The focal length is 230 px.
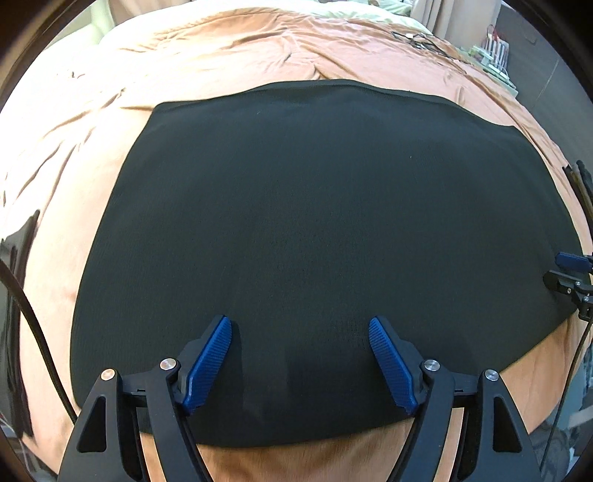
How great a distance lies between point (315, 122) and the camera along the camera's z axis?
0.574 ft

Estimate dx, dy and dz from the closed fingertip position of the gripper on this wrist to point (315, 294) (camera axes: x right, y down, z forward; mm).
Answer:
(9, -14, -13)

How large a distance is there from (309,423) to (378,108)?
0.267 metres

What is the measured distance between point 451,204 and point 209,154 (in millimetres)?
193

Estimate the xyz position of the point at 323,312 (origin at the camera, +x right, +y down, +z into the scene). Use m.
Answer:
(0.013, 0.029, 0.114)

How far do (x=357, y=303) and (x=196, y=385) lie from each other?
0.285 ft

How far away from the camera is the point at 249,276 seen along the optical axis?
0.398 ft

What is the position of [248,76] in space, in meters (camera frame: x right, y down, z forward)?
(-0.073, -0.263, 0.251)

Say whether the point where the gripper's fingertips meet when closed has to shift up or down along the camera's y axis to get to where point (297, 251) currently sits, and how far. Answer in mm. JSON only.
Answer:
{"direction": "up", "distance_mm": 37}

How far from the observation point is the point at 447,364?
0.101 m

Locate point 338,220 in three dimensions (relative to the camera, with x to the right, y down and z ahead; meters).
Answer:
(0.025, -0.021, 0.136)

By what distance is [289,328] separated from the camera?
0.111m

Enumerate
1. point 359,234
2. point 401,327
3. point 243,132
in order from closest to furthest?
point 401,327 < point 359,234 < point 243,132

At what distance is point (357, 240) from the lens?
0.131 meters

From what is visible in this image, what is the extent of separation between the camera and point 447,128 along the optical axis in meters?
0.183

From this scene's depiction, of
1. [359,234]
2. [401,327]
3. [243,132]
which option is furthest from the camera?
[243,132]

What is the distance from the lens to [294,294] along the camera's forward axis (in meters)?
0.118

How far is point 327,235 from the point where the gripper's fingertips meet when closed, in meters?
0.050

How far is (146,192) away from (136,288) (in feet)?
0.247

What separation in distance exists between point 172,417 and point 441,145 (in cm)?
26.2

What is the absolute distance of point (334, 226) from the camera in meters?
0.134

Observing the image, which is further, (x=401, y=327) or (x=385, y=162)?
(x=385, y=162)

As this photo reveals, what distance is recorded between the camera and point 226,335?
10.1cm

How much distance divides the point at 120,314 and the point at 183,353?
0.072 meters

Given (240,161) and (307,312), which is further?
(240,161)

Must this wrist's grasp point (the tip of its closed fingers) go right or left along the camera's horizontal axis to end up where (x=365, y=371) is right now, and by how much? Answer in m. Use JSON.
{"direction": "right", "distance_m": 0.035}

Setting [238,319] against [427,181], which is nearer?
[238,319]
